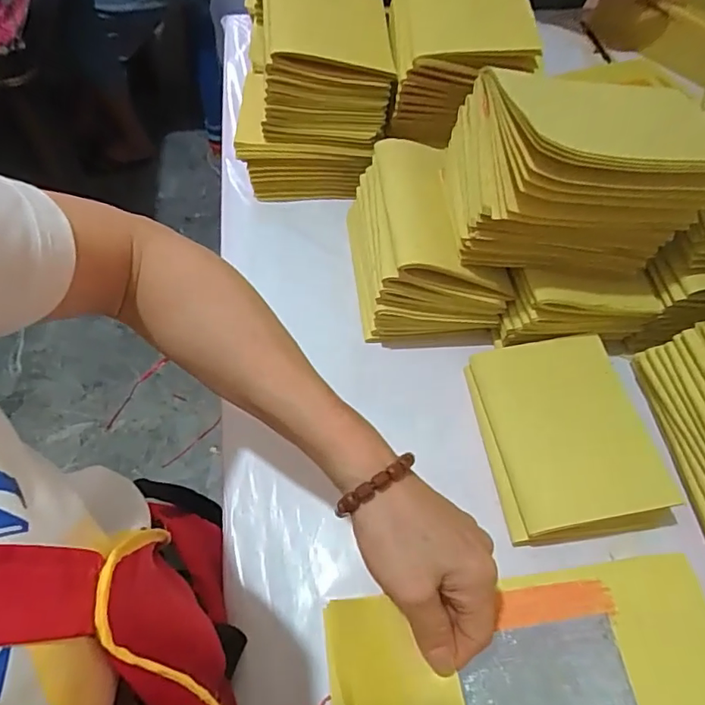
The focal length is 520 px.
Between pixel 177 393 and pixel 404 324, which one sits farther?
pixel 177 393

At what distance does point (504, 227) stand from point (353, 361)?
0.622 ft

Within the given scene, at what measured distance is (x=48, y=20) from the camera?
58.37 inches

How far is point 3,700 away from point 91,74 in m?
1.967

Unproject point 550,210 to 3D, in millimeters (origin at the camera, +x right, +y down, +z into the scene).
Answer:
(137, -98, 357)

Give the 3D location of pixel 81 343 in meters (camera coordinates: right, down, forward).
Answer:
(-0.788, -0.025, 1.503)

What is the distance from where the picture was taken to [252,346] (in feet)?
0.941

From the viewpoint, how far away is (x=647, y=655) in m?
0.299

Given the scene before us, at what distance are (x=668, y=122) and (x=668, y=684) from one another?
1.176 feet

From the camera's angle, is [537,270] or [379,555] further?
[537,270]

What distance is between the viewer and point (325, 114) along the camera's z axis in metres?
0.515

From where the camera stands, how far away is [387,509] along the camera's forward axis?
0.252 meters

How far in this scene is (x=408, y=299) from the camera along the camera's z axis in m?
0.442

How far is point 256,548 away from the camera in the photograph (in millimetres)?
395

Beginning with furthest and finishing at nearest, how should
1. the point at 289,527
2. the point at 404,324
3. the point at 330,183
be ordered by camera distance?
the point at 330,183 → the point at 404,324 → the point at 289,527

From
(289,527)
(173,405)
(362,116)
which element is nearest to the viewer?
(289,527)

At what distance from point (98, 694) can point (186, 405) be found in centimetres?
133.3

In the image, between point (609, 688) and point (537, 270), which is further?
point (537, 270)

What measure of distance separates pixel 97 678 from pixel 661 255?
0.455m

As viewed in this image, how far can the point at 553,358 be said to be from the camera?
454 mm

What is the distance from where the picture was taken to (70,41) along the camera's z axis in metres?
1.552

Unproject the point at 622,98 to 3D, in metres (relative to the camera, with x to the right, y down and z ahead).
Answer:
(0.201, -0.189, 0.385)

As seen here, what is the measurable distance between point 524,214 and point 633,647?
27.8 centimetres
